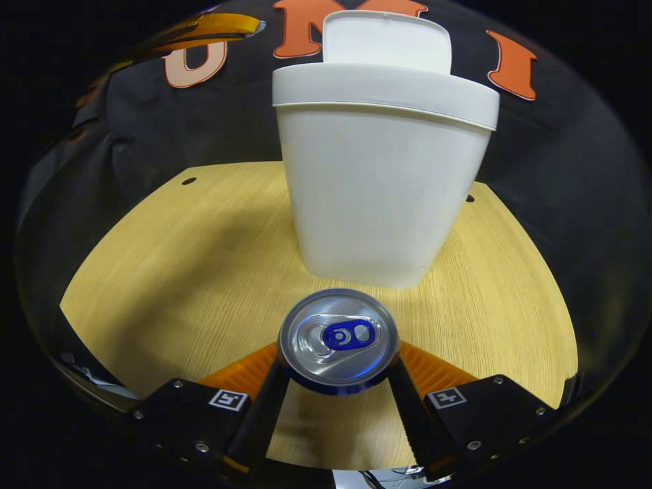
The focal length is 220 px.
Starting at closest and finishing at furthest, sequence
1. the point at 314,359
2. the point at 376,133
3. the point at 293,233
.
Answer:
the point at 314,359, the point at 376,133, the point at 293,233

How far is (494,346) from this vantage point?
184mm

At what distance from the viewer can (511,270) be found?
277mm

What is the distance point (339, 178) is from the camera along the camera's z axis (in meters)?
0.17

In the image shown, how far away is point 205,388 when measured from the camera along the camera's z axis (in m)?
0.06

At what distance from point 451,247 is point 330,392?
32.5 cm

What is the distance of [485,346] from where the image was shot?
18.6 centimetres

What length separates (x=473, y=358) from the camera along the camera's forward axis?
0.18 metres

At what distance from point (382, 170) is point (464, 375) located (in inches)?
6.39

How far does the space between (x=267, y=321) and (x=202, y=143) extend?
27.36 inches

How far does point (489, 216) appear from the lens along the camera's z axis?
1.315 feet

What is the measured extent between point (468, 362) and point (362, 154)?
268 mm

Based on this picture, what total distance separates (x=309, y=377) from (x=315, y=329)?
0.094ft

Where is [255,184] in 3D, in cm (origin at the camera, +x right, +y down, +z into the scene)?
(-17.5, -16.8, 50.0)

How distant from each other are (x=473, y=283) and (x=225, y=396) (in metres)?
0.33

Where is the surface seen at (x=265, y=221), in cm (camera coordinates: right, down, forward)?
(-10.9, -4.6, 37.9)

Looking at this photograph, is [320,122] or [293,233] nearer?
[320,122]

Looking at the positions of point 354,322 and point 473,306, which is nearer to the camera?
point 354,322

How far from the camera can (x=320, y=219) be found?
0.683 feet

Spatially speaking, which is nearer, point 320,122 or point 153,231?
point 320,122

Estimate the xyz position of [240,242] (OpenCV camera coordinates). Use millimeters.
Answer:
(-140, -4, 339)

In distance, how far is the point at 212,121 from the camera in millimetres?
499

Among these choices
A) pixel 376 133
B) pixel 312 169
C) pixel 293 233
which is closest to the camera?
pixel 376 133
